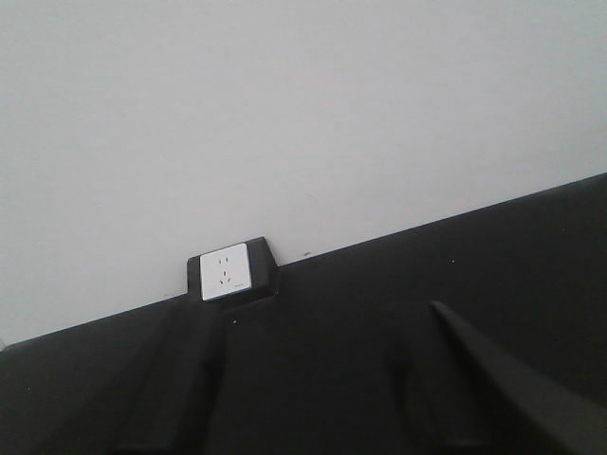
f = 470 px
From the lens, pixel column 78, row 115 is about 732 mm away.
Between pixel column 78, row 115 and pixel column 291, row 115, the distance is 332 mm.
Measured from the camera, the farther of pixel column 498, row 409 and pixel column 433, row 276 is pixel column 433, row 276.
